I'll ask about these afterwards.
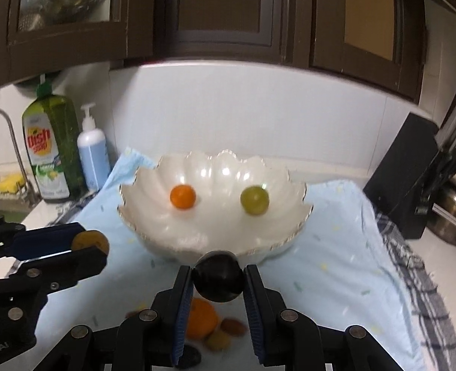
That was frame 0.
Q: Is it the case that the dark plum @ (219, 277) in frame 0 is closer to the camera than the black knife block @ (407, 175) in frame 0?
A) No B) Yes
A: B
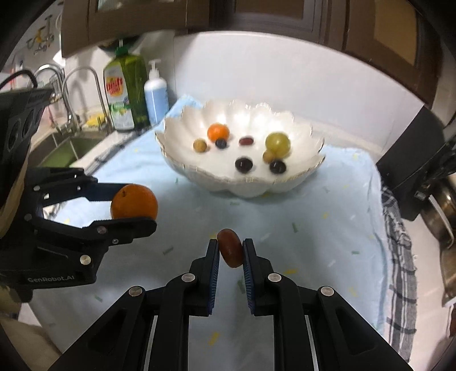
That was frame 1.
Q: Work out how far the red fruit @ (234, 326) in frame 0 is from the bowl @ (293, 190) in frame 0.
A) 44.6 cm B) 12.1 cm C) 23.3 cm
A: C
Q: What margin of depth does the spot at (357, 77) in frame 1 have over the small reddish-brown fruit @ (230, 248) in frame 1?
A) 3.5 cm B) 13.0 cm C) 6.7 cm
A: B
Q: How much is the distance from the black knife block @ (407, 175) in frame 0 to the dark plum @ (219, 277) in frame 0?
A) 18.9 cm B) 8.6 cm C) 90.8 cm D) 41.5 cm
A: D
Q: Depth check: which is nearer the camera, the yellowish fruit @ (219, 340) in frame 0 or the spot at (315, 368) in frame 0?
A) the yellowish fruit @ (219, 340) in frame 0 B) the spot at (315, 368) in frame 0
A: B
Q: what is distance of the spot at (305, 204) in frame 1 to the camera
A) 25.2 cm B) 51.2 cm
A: A
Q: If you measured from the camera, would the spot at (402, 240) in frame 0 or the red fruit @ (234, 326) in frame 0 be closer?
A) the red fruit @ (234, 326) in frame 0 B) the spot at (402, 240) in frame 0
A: A
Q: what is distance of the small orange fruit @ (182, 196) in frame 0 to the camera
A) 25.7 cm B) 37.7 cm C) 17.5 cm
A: B
